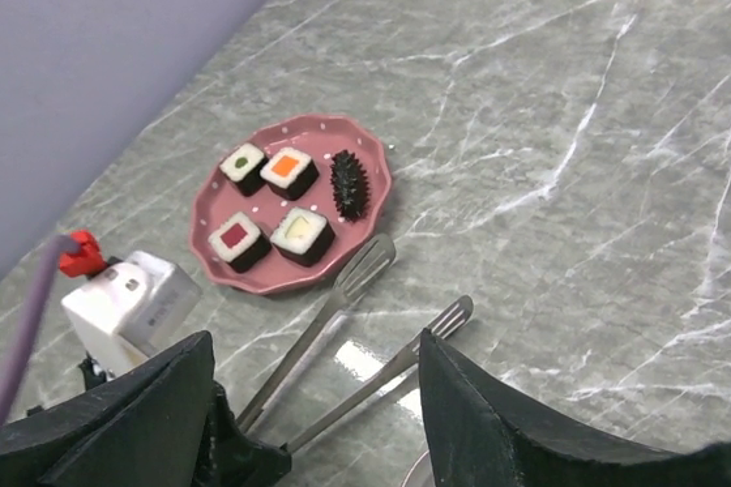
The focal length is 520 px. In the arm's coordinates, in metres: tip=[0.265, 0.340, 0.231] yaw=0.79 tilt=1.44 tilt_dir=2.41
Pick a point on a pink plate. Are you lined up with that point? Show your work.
Pink plate: pixel (319, 135)
Going straight down, the gripper lands at: (449, 483)
Error right in the picture ≈ -0.086 m
Error up in the picture ≈ 0.326 m
Picture right, in the arm's axes = (cos(yaw), sin(yaw)) = (cos(0.79), sin(0.79)) = (0.704, 0.710)
Picture up, in the arm's axes = (-sin(yaw), cos(yaw)) = (-0.710, 0.704)
Move = error right × picture right + error up × picture up = -0.086 × (0.704, 0.710) + 0.326 × (-0.710, 0.704) = (-0.292, 0.168) m
New position = tip + move = (0.265, 0.340) + (-0.292, 0.168) = (-0.027, 0.508) m
Length of the move = √((-0.292)² + 0.168²) = 0.337 m
Lined up (within 0.02 m)? 0.337 ≥ 0.02, so no
